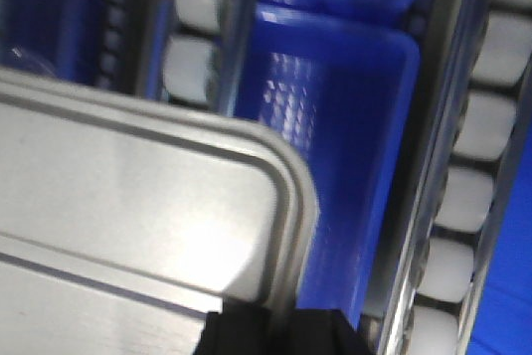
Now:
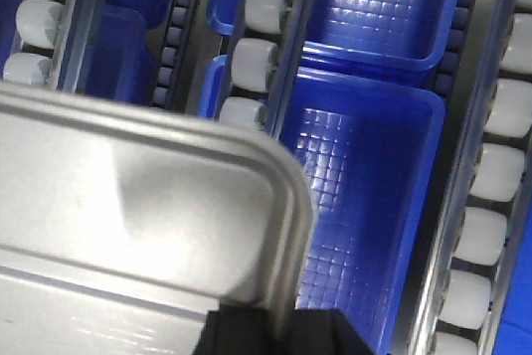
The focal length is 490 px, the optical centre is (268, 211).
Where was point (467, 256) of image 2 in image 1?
[449, 221]
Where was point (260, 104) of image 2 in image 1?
[212, 46]
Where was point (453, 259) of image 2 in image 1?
[434, 225]
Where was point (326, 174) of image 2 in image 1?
[295, 127]
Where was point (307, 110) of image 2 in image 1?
[273, 57]
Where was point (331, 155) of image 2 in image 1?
[300, 106]
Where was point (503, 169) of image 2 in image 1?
[491, 122]
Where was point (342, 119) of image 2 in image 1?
[311, 69]
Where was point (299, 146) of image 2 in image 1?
[266, 97]
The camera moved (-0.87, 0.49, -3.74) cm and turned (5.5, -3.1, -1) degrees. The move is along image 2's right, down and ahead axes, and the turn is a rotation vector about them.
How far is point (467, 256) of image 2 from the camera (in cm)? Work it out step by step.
In image 1: (449, 221)
Lens distortion: small
Corrected for the turn = (449, 221) rotated by (-5.5, 3.1, 1) degrees = (481, 273)
Disparity in y = 273 − 256 = 17 px
Pixels from centre = 273 − 211 = 62 px
Depth = (focal length × move down − pixels from centre × move ahead) / disparity = (490 × 0.49 − 62 × (-3.74)) / 17 = (240.1 − (-231.88)) / 17 = 471.98 / 17 = 27.8 cm
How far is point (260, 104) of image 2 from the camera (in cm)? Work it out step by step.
In image 1: (212, 46)
Lens distortion: small
Corrected for the turn = (212, 46) rotated by (-5.5, 3.1, 1) degrees = (242, 97)
Disparity in x = 242 − 260 = -18 px
Pixels from centre = 242 − 268 = -26 px
Depth = (focal length × move right − pixels from centre × move ahead) / disparity = (490 × (-0.87) − (-26) × (-3.74)) / (-18) = (-426.3 − 97.24) / (-18) = -523.54 / (-18) = 29.1 cm
